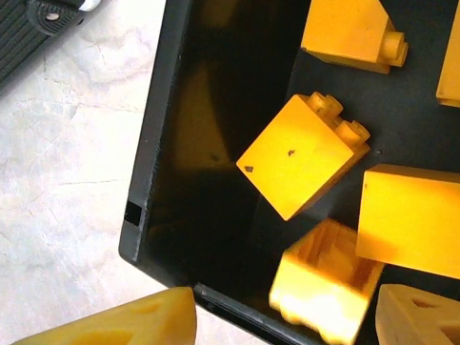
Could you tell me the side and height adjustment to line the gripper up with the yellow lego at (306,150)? 0.8 cm to the right and 1.6 cm up to line up with the yellow lego at (306,150).
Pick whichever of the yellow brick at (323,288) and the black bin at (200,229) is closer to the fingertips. The yellow brick sits closer.
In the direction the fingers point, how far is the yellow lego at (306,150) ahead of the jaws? 6.1 cm forward.
